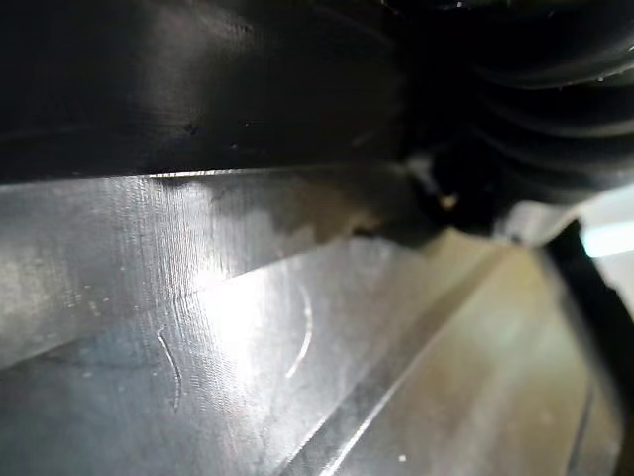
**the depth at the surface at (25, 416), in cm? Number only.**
3.2

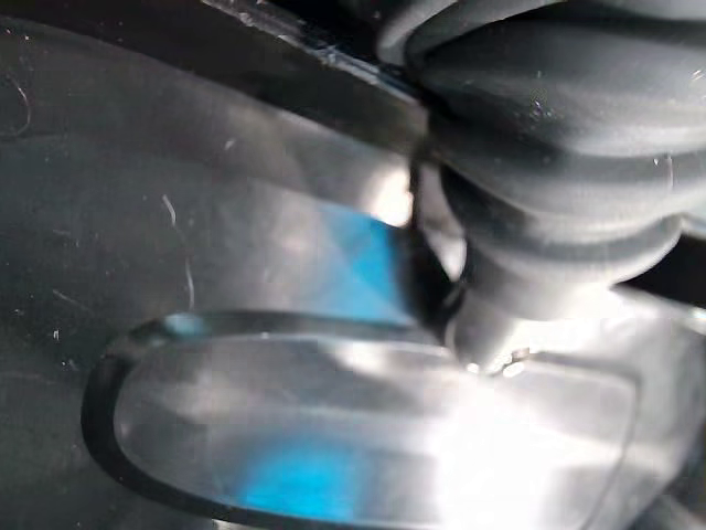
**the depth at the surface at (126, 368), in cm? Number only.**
11.7

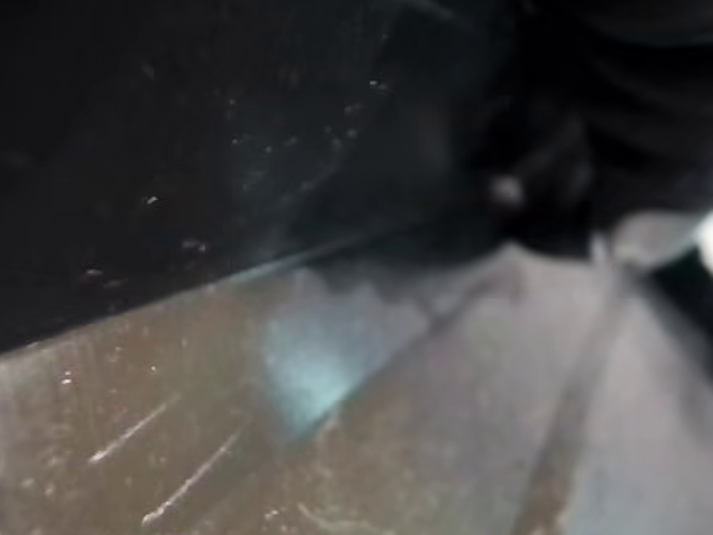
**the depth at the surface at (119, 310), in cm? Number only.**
5.0

